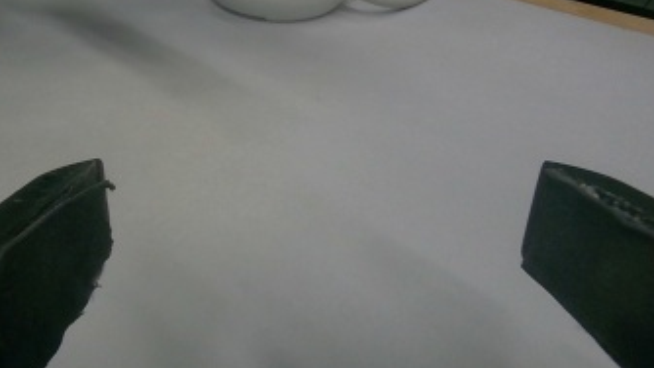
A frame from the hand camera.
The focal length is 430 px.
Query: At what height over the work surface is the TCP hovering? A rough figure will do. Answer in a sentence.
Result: The tips are 0.07 m up.
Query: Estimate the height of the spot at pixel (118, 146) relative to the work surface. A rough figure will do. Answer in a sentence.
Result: It's 0.00 m up.
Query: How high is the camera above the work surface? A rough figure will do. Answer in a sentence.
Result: The camera is at 0.15 m.
